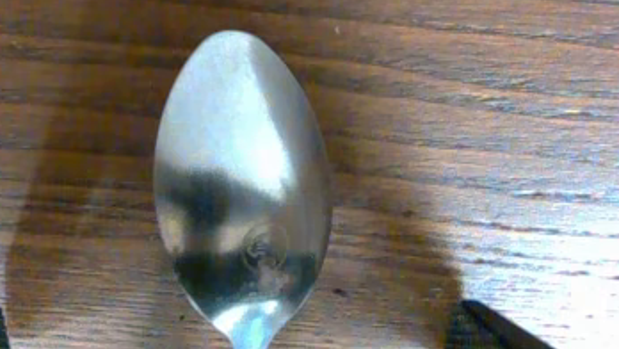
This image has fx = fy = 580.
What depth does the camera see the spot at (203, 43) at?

7.8 cm

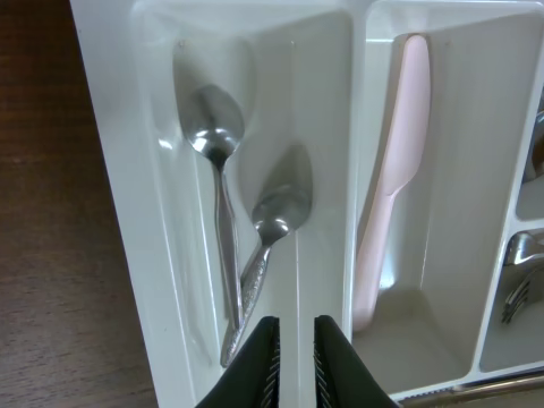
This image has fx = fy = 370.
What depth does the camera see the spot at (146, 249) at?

14.9 cm

